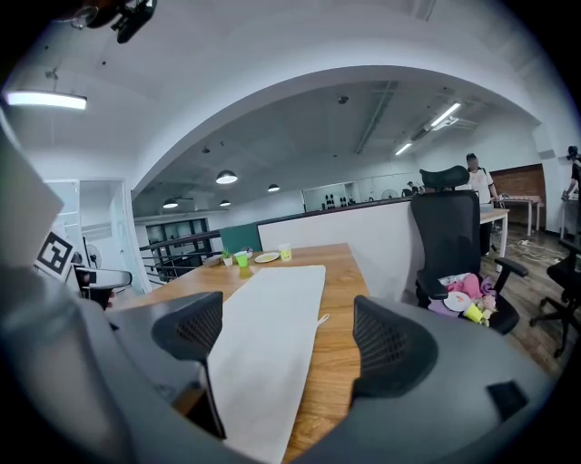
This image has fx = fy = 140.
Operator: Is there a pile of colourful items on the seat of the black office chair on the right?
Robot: Yes, colourful items are piled on the seat of that chair.
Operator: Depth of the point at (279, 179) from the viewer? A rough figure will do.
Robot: 5.2 meters.
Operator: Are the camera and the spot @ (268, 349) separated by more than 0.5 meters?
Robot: Nope.
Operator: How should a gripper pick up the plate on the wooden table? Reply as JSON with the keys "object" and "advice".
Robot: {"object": "plate", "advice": "Grip it gently by the rim and keep it level while lifting."}
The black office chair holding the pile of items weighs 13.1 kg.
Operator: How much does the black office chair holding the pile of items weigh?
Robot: The chair weighs 13.1 kg.
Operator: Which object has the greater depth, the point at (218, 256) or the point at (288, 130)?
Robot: The point at (288, 130).
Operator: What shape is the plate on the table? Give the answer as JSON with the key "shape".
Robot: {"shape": "round"}
